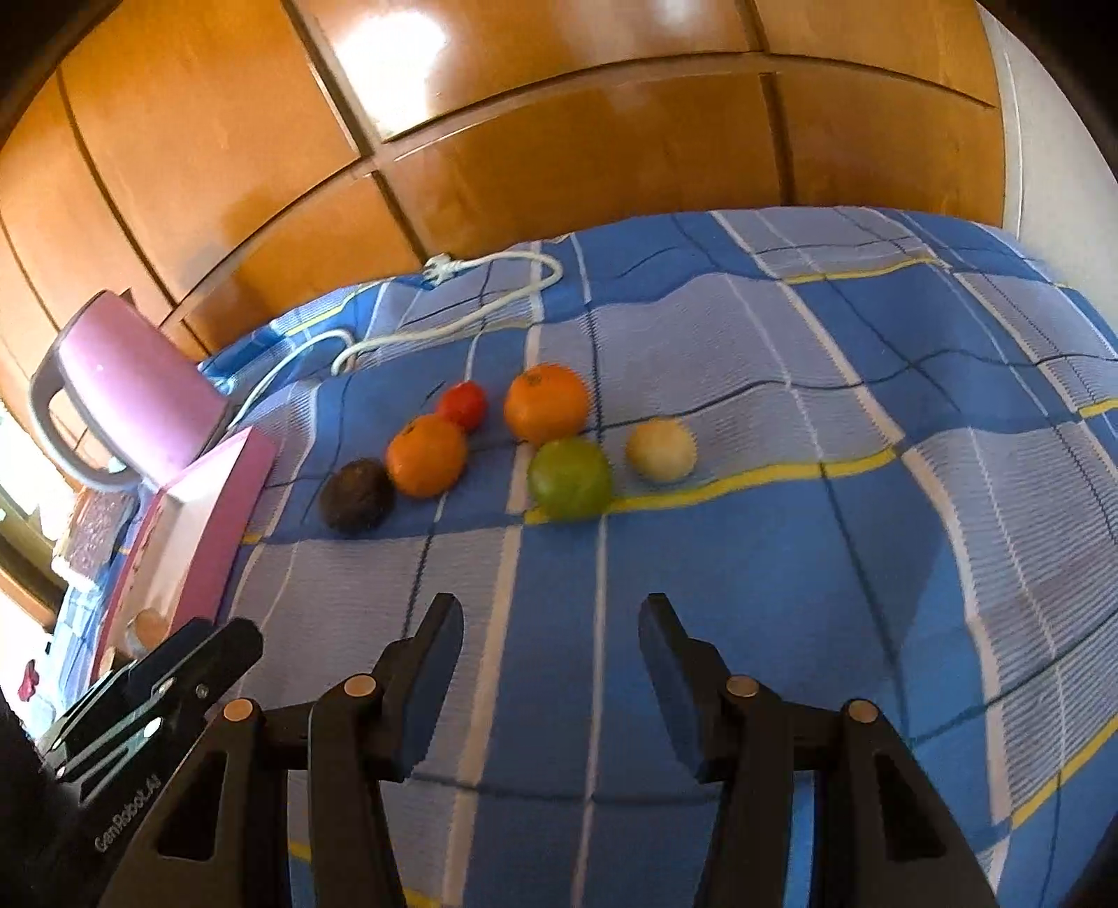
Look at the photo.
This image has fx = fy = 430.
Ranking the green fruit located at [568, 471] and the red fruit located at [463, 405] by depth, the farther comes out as the red fruit.
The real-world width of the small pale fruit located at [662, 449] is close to 2.8 cm.
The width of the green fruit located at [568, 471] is 3.1 cm.
